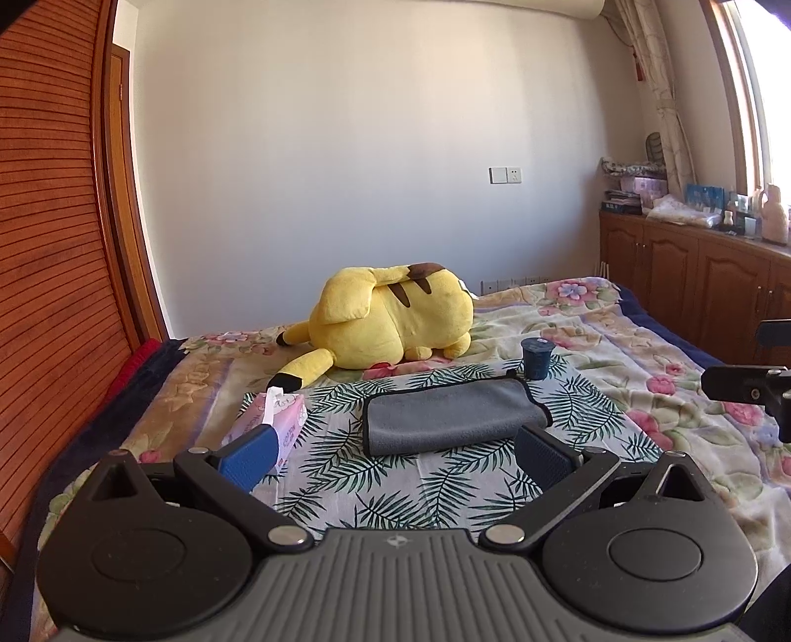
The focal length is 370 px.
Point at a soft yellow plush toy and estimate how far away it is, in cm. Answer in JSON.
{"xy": [372, 315], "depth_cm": 78.7}
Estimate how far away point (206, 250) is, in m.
1.64
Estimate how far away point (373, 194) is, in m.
1.63
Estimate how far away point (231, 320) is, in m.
1.80
